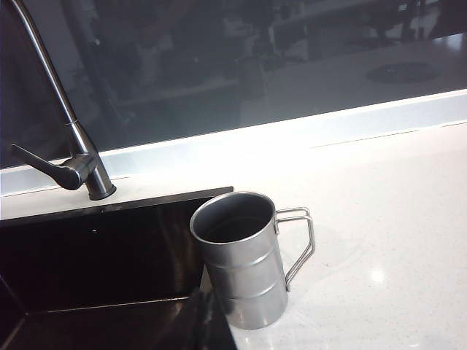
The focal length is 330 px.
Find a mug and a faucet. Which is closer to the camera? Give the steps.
Mug: at (234, 227), depth ~ 32.6 cm
Faucet: at (83, 168), depth ~ 54.1 cm
Compare the depths: 32.6 < 54.1
Answer: mug
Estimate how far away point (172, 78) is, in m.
0.581
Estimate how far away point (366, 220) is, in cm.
40.6
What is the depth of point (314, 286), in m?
0.333
